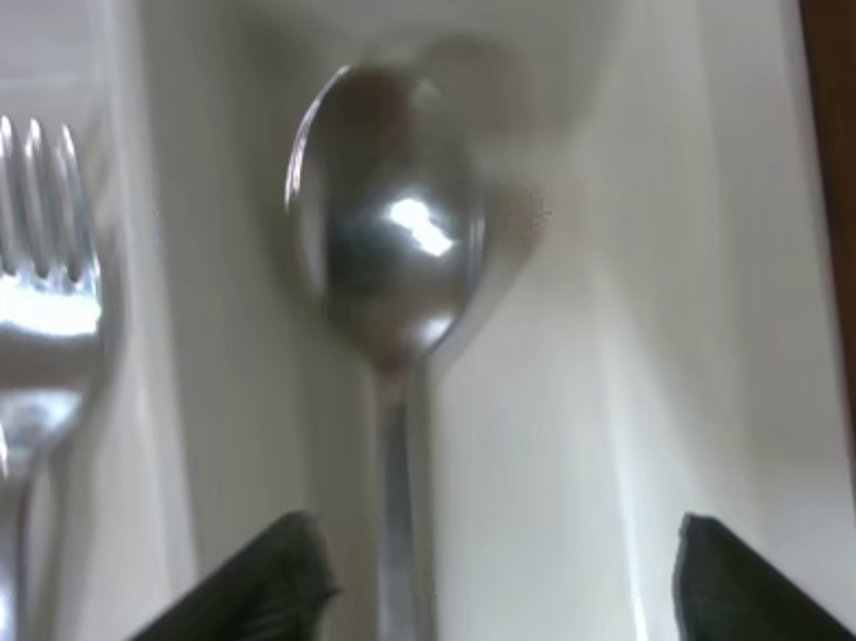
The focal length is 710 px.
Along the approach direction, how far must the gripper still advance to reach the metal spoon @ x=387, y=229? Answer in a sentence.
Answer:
Moving straight along its axis, the tool tip reaches the level of the metal spoon @ x=387, y=229 after 7.6 cm.
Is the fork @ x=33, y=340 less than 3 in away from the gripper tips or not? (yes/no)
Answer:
no
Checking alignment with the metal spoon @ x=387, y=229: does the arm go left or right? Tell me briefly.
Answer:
The metal spoon @ x=387, y=229 is positioned to the gripper's left.
